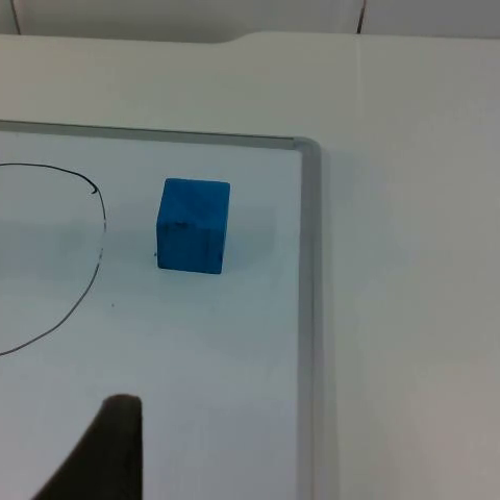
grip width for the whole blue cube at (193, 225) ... 49 mm.
